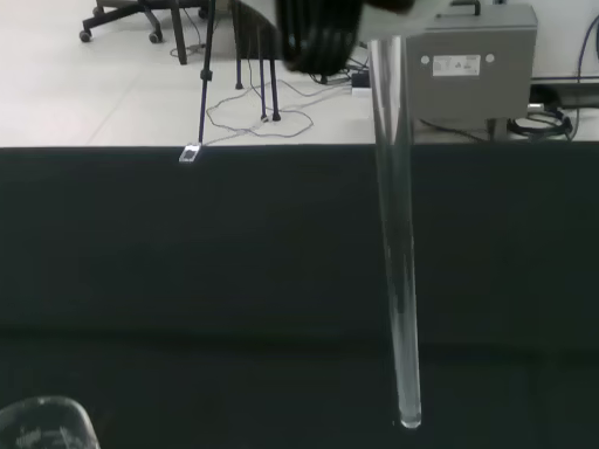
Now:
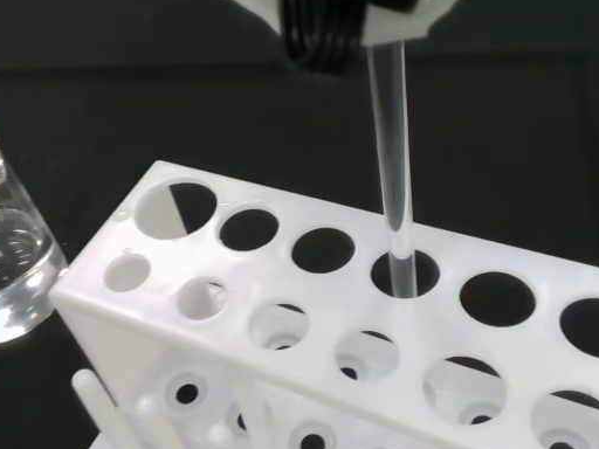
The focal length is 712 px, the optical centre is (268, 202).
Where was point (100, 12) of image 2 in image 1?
[138, 276]
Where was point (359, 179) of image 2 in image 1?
out of view
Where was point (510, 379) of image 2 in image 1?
out of view
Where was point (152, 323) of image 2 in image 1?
out of view
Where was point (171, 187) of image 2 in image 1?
out of view
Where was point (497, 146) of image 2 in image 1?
[470, 432]
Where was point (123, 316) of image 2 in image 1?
out of view
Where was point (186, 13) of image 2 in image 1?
[212, 283]
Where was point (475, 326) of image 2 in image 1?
out of view
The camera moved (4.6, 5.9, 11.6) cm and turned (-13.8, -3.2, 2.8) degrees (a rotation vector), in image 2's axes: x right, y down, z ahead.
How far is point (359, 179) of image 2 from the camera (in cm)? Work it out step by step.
Same point in image 1: out of view, so can't triangulate
Estimated depth ≈ 38.5 cm
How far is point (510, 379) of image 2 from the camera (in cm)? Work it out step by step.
Same point in image 1: out of view, so can't triangulate
Estimated depth ≈ 19.5 cm
